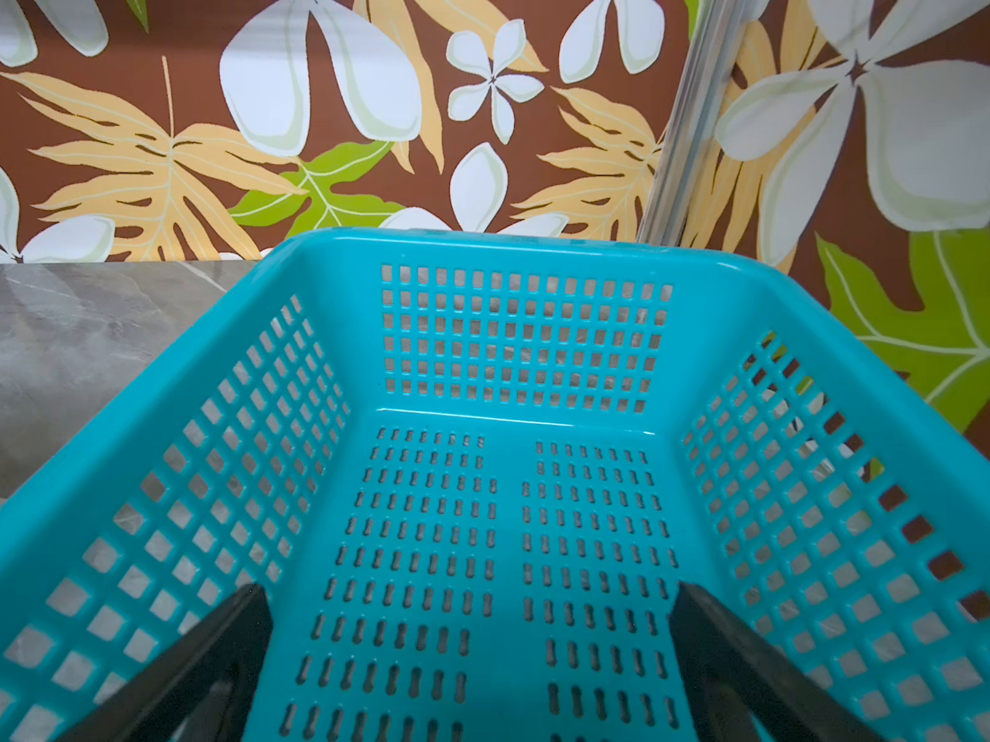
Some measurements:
In the wrist camera image, the vertical offset of the teal lattice basket @ 520,256 from the gripper's pointing line is 1.5 inches up.
The lateral move that lines the hand up with the teal lattice basket @ 520,256 is 1.1 inches to the right.
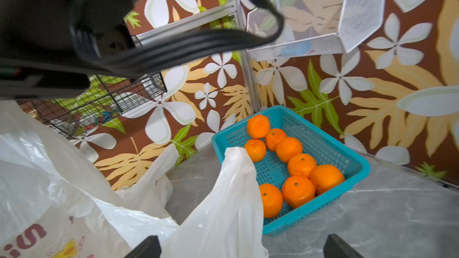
The lateral move that lines the hand up with the teal plastic lattice basket @ 363,167 is 9.1 inches to the right.
